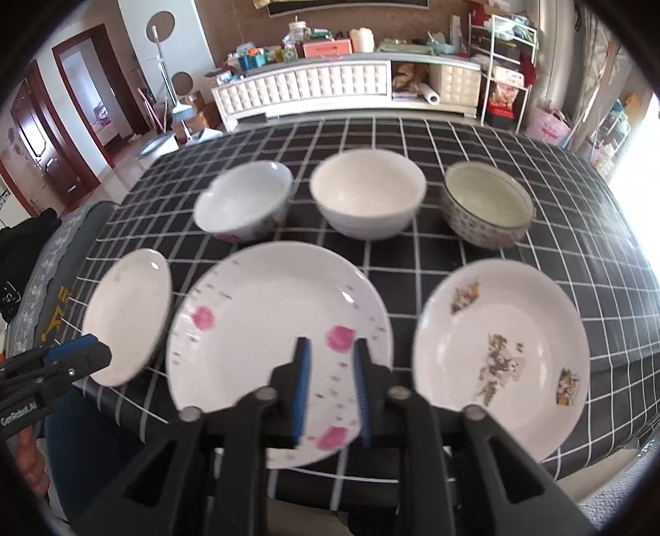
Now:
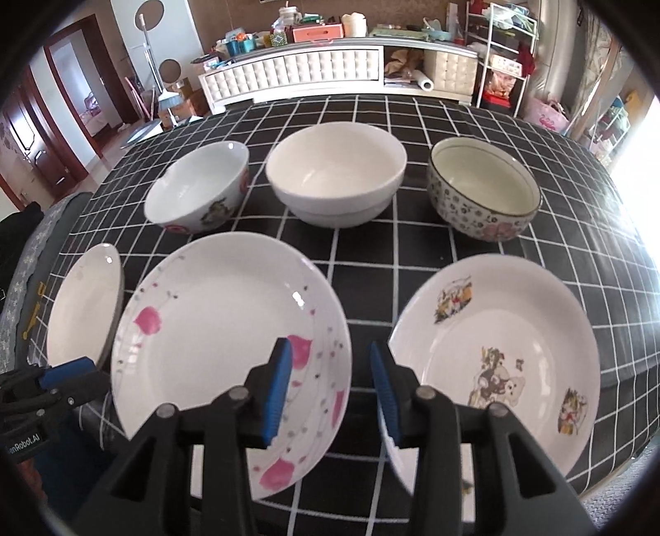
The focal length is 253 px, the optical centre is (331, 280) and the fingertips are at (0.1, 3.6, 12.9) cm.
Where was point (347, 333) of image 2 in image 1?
[387, 323]
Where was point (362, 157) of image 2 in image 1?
[388, 181]
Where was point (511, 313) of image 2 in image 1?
[511, 306]
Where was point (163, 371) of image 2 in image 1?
[220, 361]
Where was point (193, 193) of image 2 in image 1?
[239, 207]
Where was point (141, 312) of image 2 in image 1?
[196, 311]
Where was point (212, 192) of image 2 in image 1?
[261, 207]
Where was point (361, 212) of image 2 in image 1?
[389, 227]
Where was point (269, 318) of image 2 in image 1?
[317, 313]
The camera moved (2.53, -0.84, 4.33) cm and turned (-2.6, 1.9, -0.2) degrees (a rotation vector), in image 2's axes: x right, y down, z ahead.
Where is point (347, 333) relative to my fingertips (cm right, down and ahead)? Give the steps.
Same point in image 1: (387, 323)
Lens distortion: small
Corrected for the turn = (387, 323) rotated by (2.6, -1.9, 0.2) degrees = (378, 311)
Disparity in x = 378 - 347 = 31 px
Pixels from centre = 378 - 331 = 47 px
Depth = (focal length · move right - pixels from centre · move ahead) / disparity = (253 · 2.53 - 47 · 4.33) / 31 = (640.09 - 203.51) / 31 = 436.58 / 31 = 14.1 cm
Right of the camera = (x - centre x) · depth / focal length = (347 - 331) · 14.1 / 253 = 0.9 cm
Down from the camera = (y - centre y) · depth / focal length = (333 - 280) · 14.1 / 253 = 3.0 cm
From the fingertips = (right, down, depth) - fingertips = (0.9, 3.0, 14.1) - (0.1, 3.6, 12.9) = (0.8, -0.6, 1.2) cm
Would closing now pinch that exact spot? maybe
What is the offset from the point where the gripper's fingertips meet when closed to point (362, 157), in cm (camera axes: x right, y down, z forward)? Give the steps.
Same point in image 1: (388, 181)
Lens distortion: too large to triangulate
Estimated depth ≈ 20.6 cm
Right of the camera ≈ 2.8 cm
Down from the camera ≈ -11.0 cm
From the fingertips = (right, down, depth) - fingertips = (2.8, -11.0, 20.6) - (0.1, 3.6, 12.9) = (2.7, -14.6, 7.7) cm
Would closing now pinch that exact spot? no
